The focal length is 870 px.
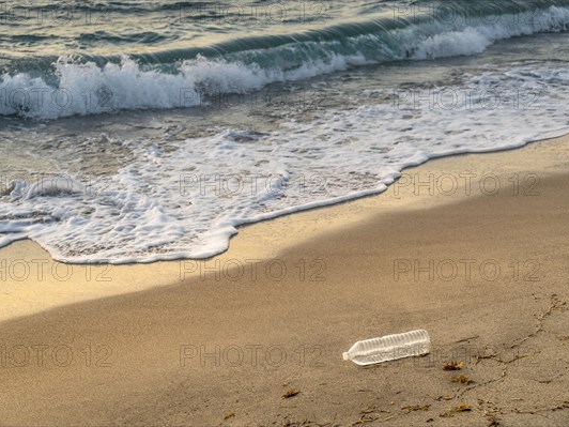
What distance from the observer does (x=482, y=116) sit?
10.2 metres

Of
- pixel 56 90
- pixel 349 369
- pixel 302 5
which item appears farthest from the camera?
pixel 302 5

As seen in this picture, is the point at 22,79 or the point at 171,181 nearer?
the point at 171,181

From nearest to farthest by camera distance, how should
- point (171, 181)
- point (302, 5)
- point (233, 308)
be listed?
point (233, 308) → point (171, 181) → point (302, 5)

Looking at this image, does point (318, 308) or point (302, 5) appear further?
point (302, 5)

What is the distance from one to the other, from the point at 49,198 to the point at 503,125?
5053 millimetres

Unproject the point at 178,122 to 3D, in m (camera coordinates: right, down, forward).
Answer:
(-1.29, -1.10, 10.57)

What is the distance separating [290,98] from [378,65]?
2.74 meters

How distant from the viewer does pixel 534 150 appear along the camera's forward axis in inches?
350

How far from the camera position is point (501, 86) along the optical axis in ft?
38.7

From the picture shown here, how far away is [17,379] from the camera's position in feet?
15.5

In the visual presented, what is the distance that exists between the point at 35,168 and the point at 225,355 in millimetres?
4407

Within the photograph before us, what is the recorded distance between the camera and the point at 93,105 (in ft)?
37.3

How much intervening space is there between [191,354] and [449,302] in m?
1.66

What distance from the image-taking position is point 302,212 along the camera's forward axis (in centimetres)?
734

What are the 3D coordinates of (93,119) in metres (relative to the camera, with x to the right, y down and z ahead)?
(-2.37, -1.17, 10.84)

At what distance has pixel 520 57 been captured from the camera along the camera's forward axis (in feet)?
45.6

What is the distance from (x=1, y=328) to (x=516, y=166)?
514 cm

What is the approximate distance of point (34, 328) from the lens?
5297mm

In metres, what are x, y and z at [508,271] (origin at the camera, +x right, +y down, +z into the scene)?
(1.51, 0.39, 5.90)

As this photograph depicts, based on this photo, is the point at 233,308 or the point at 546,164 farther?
the point at 546,164

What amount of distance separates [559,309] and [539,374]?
2.82 feet

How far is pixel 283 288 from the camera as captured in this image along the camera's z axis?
19.1 ft
